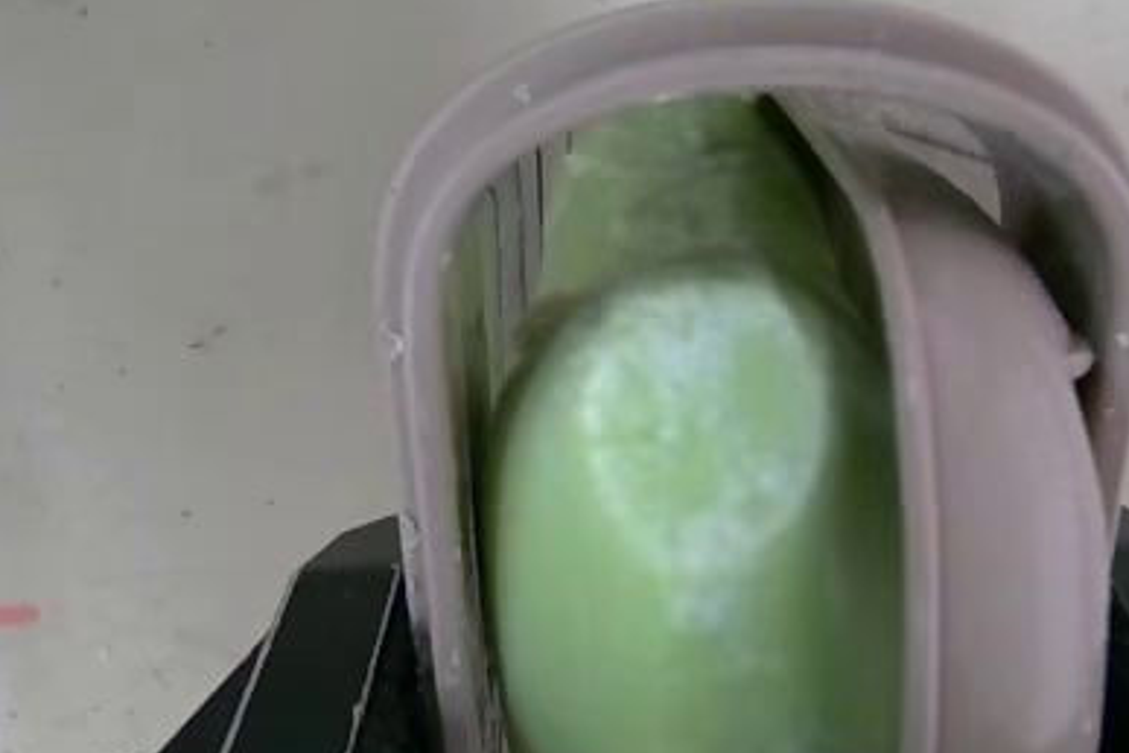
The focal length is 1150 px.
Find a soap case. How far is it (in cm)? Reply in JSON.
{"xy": [967, 299], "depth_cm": 5.8}
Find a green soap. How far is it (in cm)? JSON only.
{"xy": [689, 494], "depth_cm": 5.9}
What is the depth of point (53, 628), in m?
0.144
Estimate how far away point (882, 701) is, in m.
0.060
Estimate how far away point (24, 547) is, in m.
0.142
